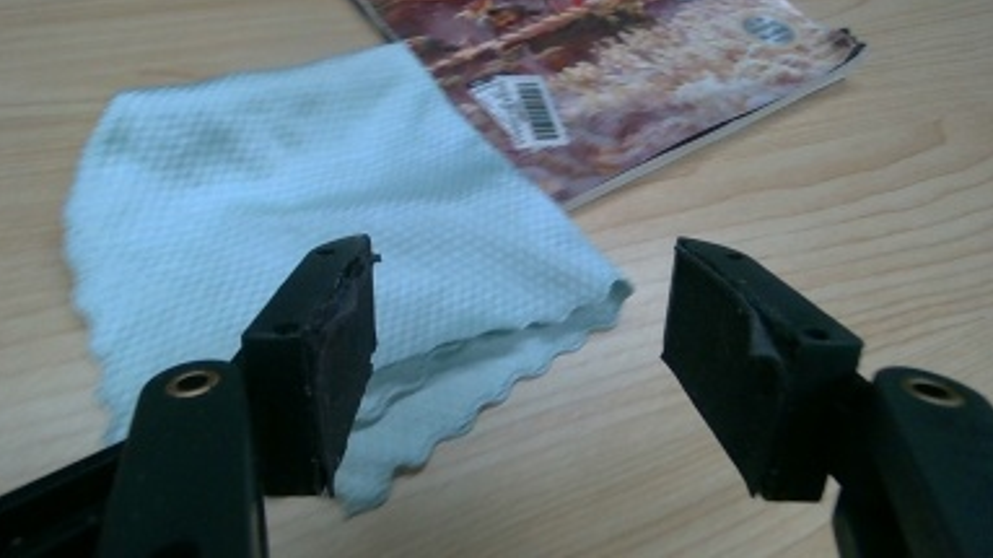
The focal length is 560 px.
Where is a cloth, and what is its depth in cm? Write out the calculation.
Location: (242, 167)
Edge pixels: (109, 406), (471, 128)
Apparent size = sqrt((471 - 109)**2 + (406 - 128)**2) = 456 px
Actual size ~ 13.8 cm
Distance = focal length * actual size / apparent size = 560 * 13.8 / 456 = 16.9 cm
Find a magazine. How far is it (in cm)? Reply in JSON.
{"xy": [610, 45], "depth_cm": 24.4}
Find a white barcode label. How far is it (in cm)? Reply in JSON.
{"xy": [514, 97], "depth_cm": 21.8}
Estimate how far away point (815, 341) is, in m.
0.07
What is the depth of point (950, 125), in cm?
24.7
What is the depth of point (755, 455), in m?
0.07
